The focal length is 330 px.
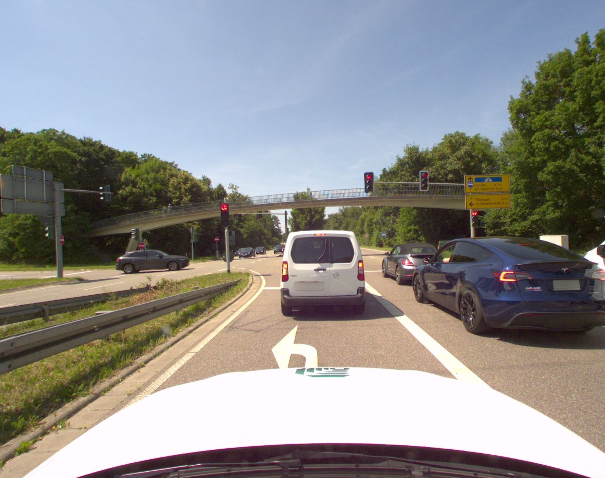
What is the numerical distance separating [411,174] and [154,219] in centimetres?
3357

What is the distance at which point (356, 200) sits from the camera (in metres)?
35.9

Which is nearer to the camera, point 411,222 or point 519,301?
point 519,301

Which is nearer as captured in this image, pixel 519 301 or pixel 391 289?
pixel 519 301

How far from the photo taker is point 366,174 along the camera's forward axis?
2253 centimetres

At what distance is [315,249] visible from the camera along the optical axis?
330 inches

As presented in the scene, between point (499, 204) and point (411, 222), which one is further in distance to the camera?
point (411, 222)

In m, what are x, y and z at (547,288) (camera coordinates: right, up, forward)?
(3.28, -0.65, 4.26)

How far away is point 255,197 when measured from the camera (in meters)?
40.1

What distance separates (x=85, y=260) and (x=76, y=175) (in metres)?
13.2

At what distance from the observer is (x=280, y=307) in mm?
7879

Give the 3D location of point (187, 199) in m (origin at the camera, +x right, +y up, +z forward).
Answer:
(-19.80, 6.74, 58.83)

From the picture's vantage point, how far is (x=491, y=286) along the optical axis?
4868 mm

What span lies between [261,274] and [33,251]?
1700 inches

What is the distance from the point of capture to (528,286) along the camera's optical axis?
4.60m

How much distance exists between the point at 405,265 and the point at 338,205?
1046 inches

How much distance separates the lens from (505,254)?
5027mm

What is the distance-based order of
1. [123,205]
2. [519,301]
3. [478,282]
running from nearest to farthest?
[519,301] < [478,282] < [123,205]

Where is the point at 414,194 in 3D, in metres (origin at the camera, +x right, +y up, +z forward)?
(13.76, 5.41, 39.93)

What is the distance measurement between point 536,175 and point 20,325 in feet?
97.7

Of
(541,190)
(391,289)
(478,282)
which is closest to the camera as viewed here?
(478,282)

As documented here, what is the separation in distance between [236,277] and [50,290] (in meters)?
8.76

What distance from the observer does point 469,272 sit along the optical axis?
5.52 metres
